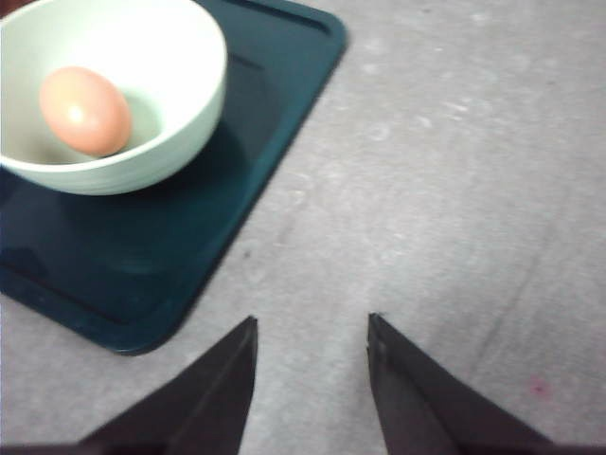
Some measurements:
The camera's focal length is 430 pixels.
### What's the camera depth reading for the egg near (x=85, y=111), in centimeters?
22.2 cm

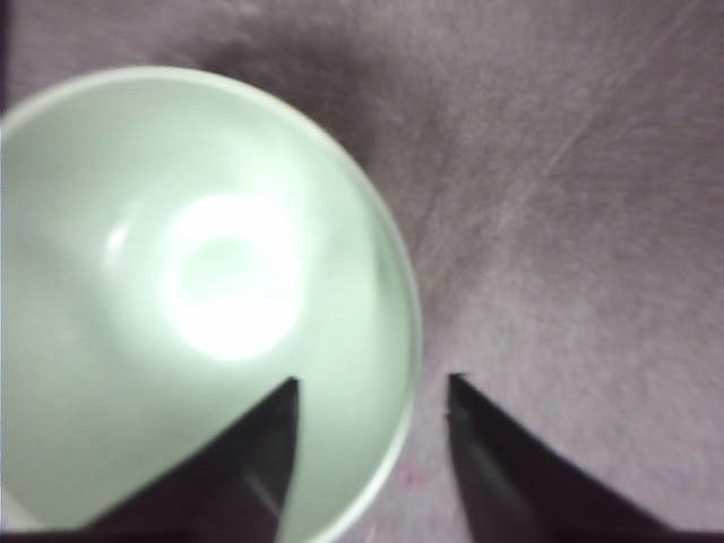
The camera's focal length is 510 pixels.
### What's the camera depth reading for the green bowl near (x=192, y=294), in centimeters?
18.7 cm

